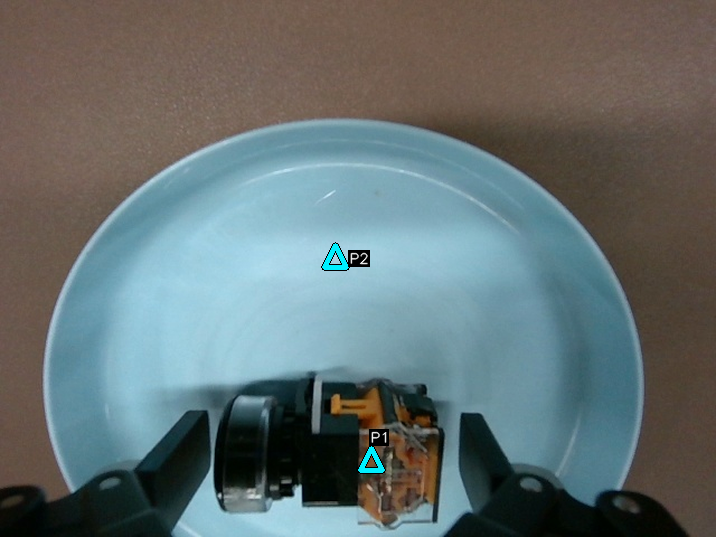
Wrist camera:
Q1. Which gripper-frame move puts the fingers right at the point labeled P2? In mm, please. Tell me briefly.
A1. It needs 2 millimeters to the right, 69 millimeters up and 19 millimeters back.

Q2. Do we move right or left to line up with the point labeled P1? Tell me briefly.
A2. Should be right.

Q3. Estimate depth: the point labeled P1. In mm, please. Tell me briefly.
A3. Its depth is about 127 millimeters.

